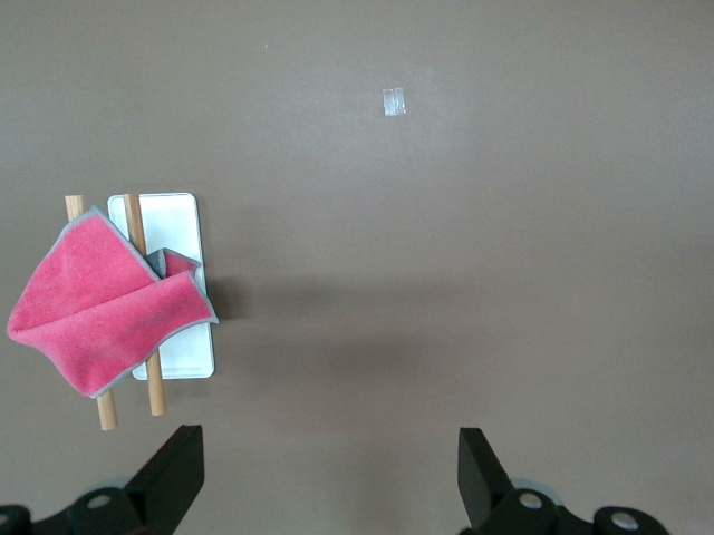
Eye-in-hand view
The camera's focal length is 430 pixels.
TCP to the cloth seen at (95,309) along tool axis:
24.4 cm
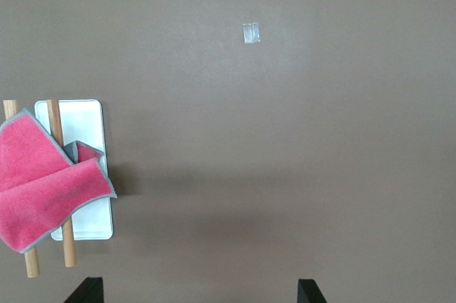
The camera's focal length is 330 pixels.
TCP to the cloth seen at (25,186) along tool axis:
24.7 cm
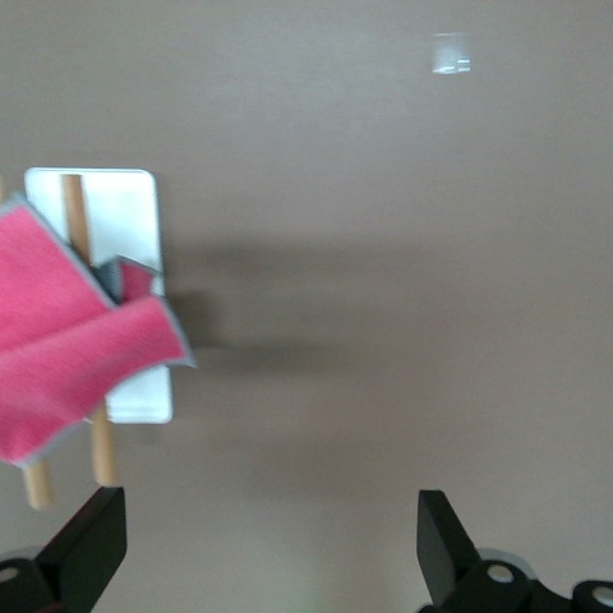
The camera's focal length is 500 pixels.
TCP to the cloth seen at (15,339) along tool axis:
15.9 cm
